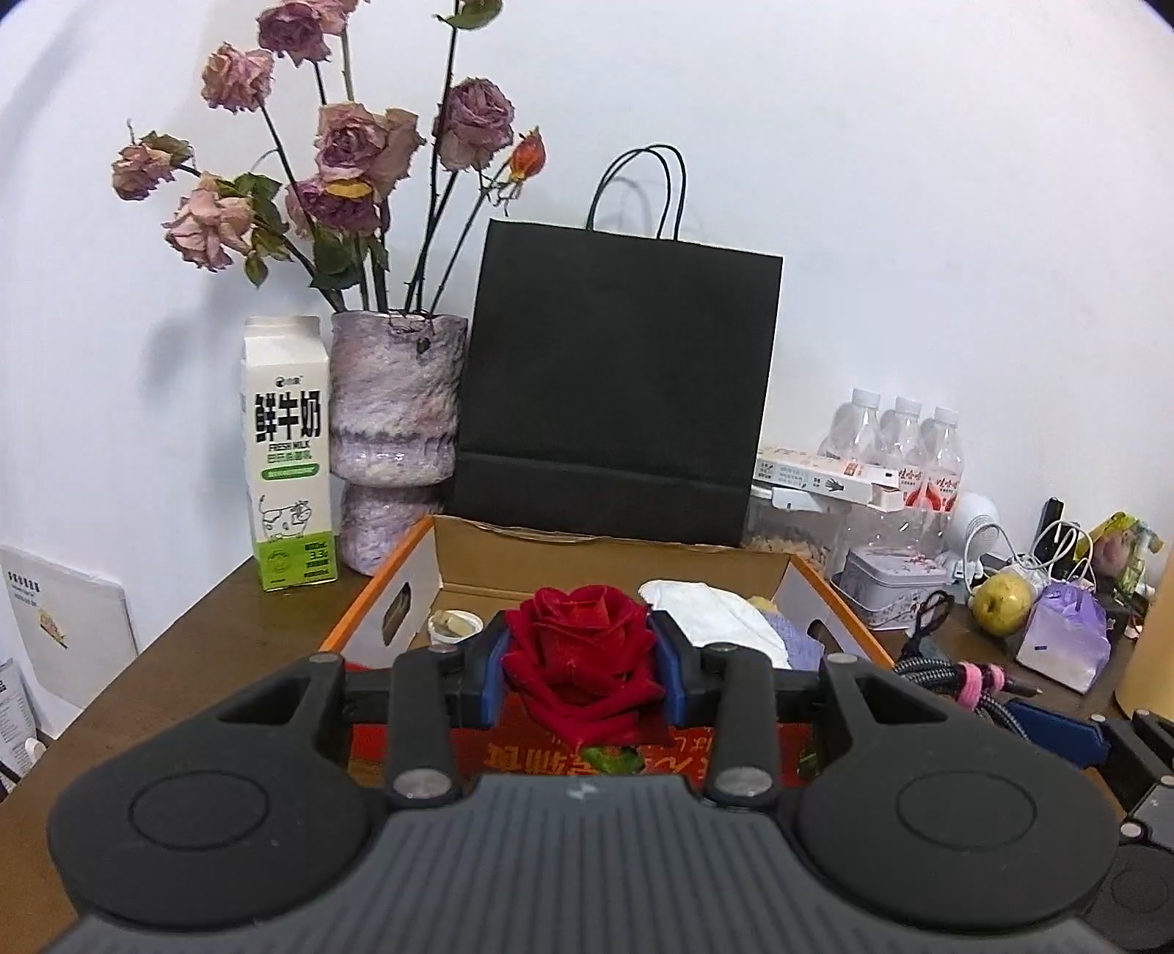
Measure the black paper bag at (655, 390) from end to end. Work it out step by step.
Physical span ≈ 25.0 cm
Endpoints: (466, 367), (763, 404)
Span in pixels = sqrt((763 - 466)^2 + (404 - 367)^2) = 299 px
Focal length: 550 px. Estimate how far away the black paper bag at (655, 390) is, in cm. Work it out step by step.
Distance = focal length * physical span / span in pixels = 550 * 25.0 / 299 = 46.0 cm
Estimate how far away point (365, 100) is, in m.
0.46
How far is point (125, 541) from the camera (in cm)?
58.6
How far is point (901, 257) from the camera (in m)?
0.52
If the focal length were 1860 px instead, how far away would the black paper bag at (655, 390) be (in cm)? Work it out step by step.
Distance = focal length * physical span / span in pixels = 1860 * 25.0 / 299 = 155.5 cm
